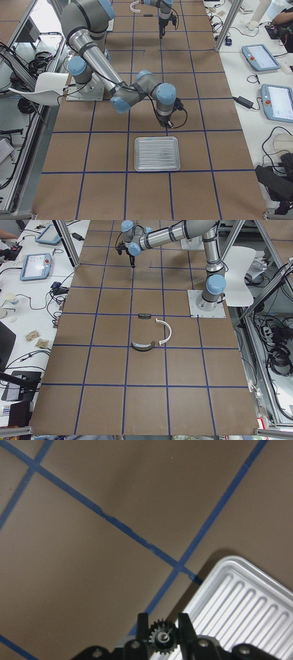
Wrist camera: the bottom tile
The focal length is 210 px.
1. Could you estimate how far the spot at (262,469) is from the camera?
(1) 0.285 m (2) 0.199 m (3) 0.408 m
1
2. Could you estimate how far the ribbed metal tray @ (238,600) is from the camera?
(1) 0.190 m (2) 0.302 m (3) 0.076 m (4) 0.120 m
2
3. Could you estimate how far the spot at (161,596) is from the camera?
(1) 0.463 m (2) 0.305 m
2
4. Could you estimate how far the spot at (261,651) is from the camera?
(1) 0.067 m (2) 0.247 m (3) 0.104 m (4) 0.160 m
3
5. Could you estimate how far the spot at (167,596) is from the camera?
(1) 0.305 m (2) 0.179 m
1
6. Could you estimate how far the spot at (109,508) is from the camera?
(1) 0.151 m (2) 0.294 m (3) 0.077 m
2
